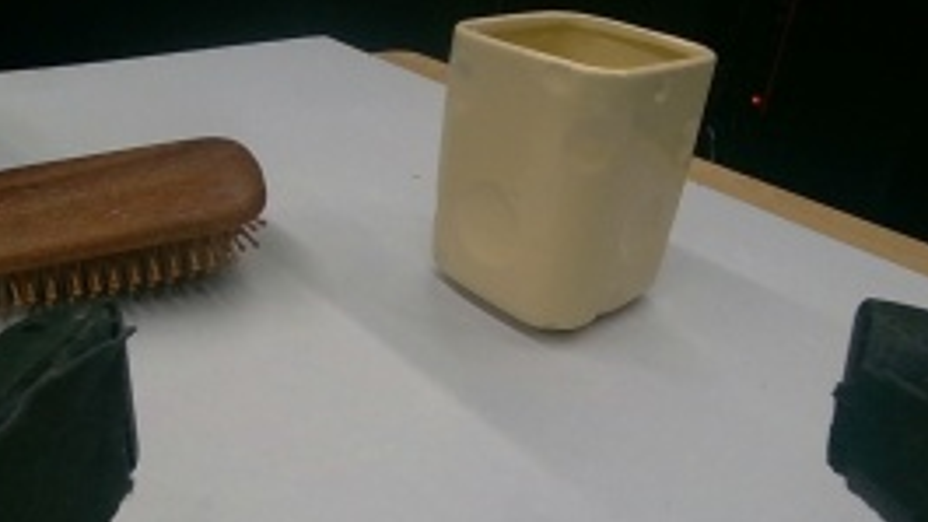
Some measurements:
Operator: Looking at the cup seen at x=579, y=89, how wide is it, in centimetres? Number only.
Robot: 9.6
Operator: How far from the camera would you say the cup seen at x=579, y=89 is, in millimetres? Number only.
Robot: 254
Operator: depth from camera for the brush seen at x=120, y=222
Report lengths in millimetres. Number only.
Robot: 281
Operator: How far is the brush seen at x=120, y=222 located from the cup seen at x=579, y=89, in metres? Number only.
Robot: 0.171
